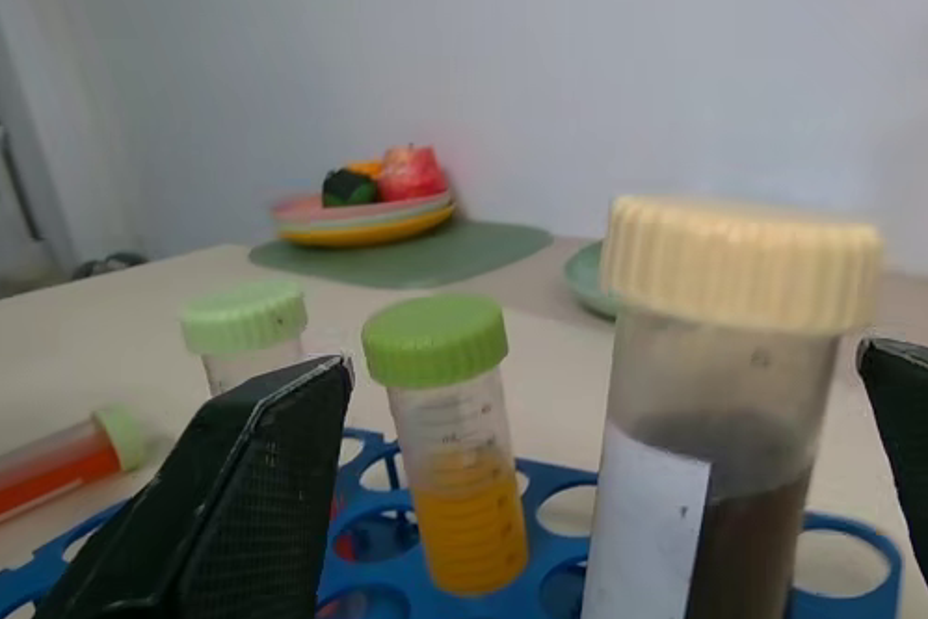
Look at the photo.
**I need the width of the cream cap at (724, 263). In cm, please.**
1.5 centimetres.

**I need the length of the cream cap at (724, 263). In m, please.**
0.034 metres.

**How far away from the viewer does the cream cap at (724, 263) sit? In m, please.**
0.085 metres.

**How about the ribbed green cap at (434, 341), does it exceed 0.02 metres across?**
Yes.

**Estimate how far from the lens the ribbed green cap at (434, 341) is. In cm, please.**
16.6 centimetres.

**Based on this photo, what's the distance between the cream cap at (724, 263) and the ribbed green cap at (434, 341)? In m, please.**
0.093 metres.

